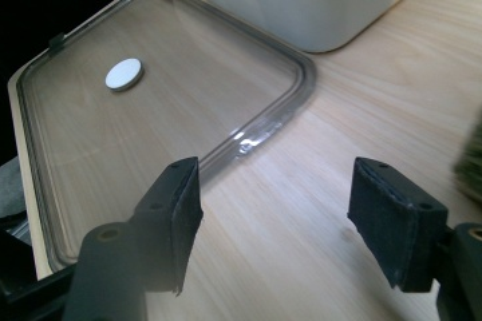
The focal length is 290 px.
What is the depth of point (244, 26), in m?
0.235
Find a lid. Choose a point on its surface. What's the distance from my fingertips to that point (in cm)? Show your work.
Where the fingertips would meet: pixel (272, 181), depth: about 11.2 cm
Lid: pixel (220, 83), depth: about 21.1 cm
Ahead = object depth - fingertip depth = 21.1 - 11.2 = 9.9 cm
Right of the fingertips: about -3.0 cm
Down from the fingertips: about -6.4 cm
Straight-line distance = sqrt(ahead^2 + right^2 + down^2) = sqrt(9.9^2 + (-3.0)^2 + (-6.4)^2) = 12.2 cm
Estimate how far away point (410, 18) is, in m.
0.185
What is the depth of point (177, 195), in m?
0.080
